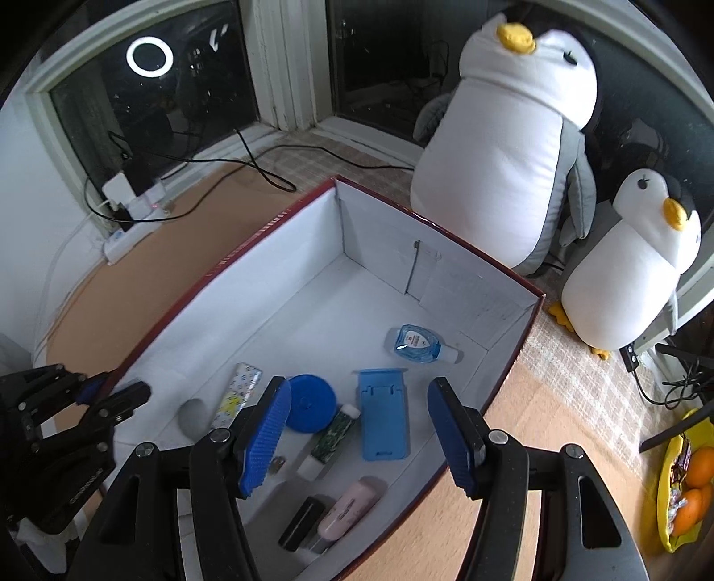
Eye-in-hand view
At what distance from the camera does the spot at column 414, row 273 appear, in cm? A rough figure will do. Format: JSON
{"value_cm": 24}
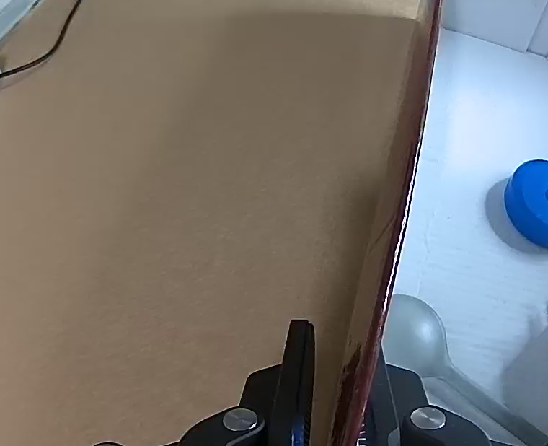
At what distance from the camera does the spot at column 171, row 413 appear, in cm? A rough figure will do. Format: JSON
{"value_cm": 17}
